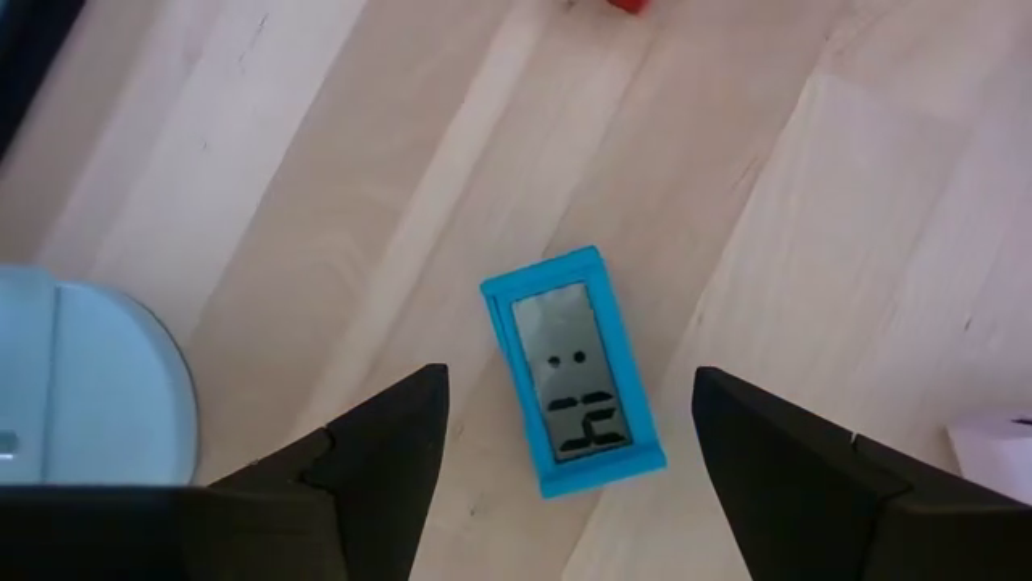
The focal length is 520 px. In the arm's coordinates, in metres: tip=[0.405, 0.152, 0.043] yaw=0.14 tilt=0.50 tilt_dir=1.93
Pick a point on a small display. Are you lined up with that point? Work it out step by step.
Small display: pixel (557, 328)
Where the gripper would land: (573, 382)
Gap right in the image ≈ -0.004 m
Gap up in the image ≈ 0.016 m
Image right, in the arm's axes = (cos(yaw), sin(yaw)) = (cos(0.14), sin(0.14)) = (0.990, 0.140)
Image up, in the arm's axes = (-sin(yaw), cos(yaw)) = (-0.140, 0.990)
Move = gap right · image right + gap up · image up = -0.004 · (0.990, 0.140) + 0.016 · (-0.140, 0.990) = (-0.006, 0.015) m
Target = tip + move = (0.405, 0.152) + (-0.006, 0.015) = (0.399, 0.167) m
Length of the move = √((-0.006)² + 0.015²) = 0.016 m
Lined up (within 0.02 m)? 0.016 < 0.02, so yes
